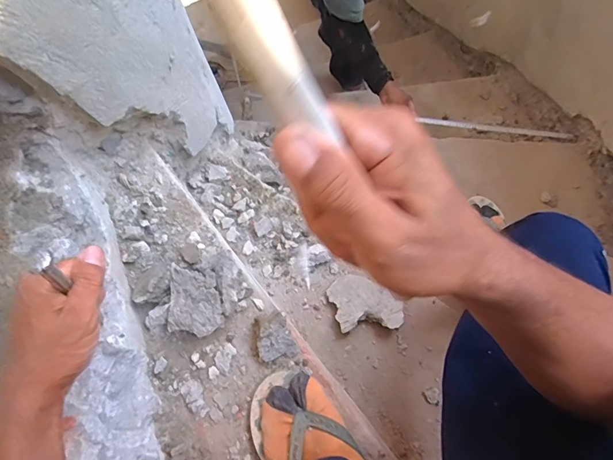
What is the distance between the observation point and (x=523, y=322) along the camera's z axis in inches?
9.28

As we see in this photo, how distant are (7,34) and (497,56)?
1.485m

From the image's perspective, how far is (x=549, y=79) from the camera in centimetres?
119.7

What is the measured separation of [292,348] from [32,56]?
0.438m

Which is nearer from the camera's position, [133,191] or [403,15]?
[133,191]

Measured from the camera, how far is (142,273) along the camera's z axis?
22.43 inches

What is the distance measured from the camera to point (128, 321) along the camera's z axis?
51.5cm

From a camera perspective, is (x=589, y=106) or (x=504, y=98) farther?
(x=504, y=98)

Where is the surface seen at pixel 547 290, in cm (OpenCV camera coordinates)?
(14.0, 3.5, 22.7)

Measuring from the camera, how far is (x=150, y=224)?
57.9cm

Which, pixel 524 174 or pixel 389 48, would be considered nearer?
pixel 524 174

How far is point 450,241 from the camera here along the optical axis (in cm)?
18.4

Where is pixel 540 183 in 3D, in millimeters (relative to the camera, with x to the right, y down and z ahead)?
(722, -143, 1204)

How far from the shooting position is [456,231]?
0.606ft

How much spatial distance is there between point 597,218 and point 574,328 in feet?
3.613

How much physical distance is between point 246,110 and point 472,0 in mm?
870

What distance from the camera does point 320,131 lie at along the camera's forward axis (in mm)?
165

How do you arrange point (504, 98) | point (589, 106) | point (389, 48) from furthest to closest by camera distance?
point (389, 48)
point (504, 98)
point (589, 106)

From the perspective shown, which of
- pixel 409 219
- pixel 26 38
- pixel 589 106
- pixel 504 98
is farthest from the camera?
pixel 504 98

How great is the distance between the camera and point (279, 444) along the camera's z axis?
0.492 metres

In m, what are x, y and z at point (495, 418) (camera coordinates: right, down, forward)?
(0.196, 0.195, 0.405)

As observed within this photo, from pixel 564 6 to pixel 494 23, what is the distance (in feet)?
1.006
